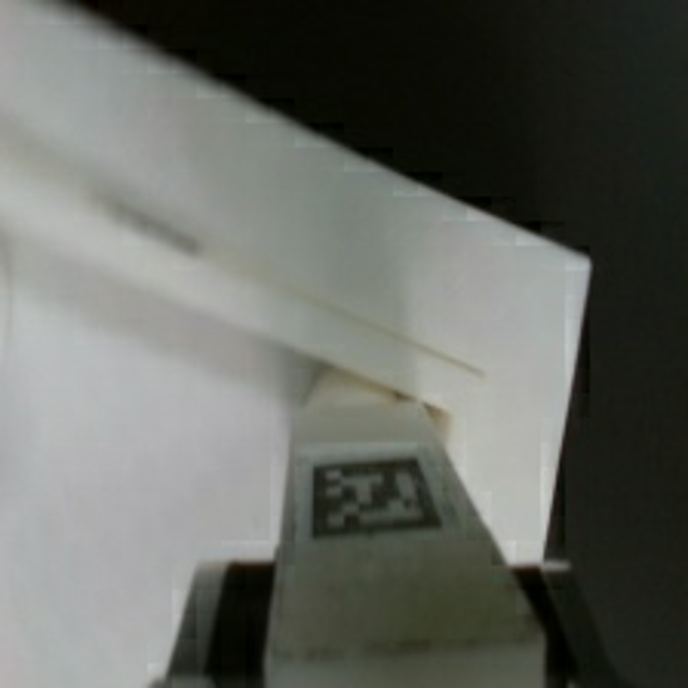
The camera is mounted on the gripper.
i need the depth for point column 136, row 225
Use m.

0.112 metres

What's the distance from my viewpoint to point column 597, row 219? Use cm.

13.9 centimetres

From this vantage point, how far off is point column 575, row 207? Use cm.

13.9 centimetres

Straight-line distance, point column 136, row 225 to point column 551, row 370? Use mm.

98 millimetres

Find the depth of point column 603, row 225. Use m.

0.139 metres

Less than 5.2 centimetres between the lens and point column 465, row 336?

Nope

